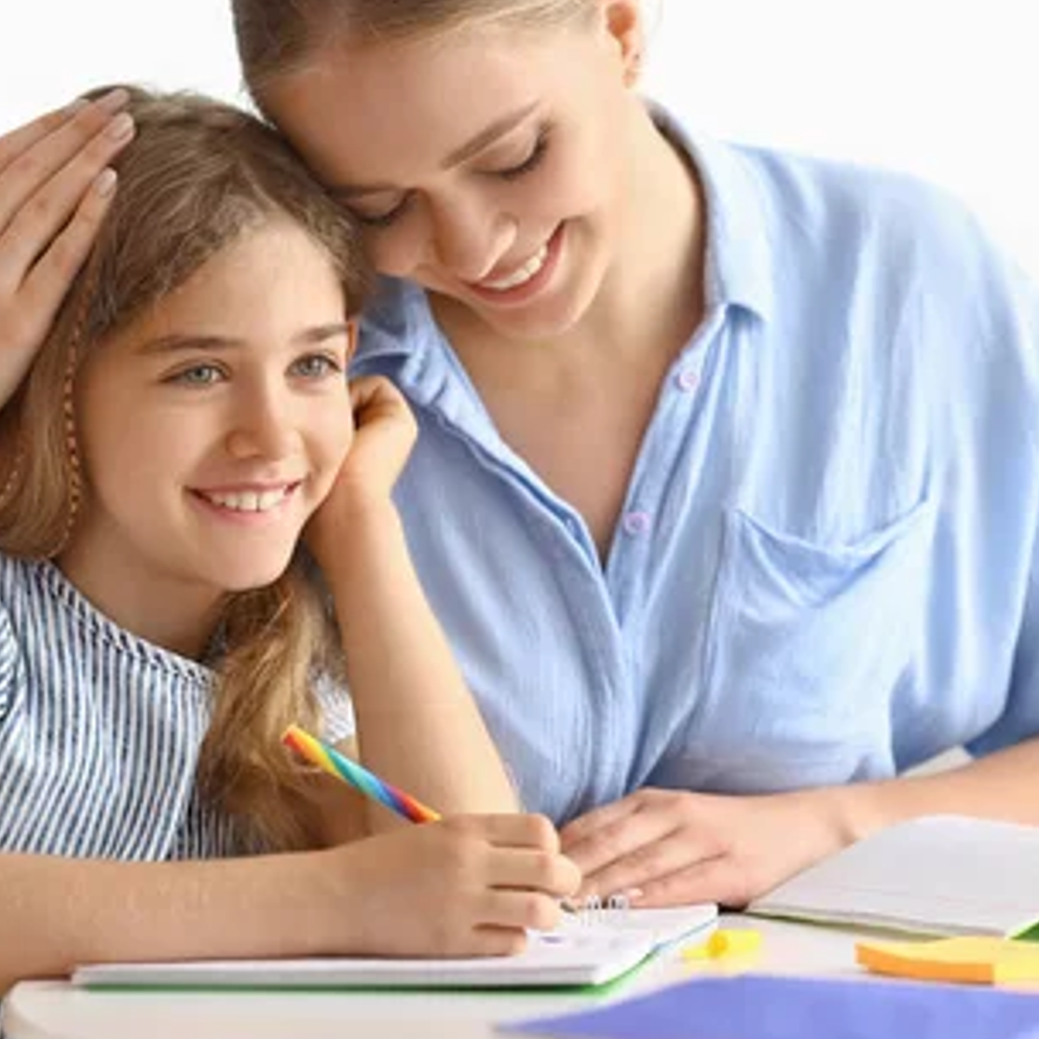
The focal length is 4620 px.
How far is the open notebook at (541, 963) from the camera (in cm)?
175.4
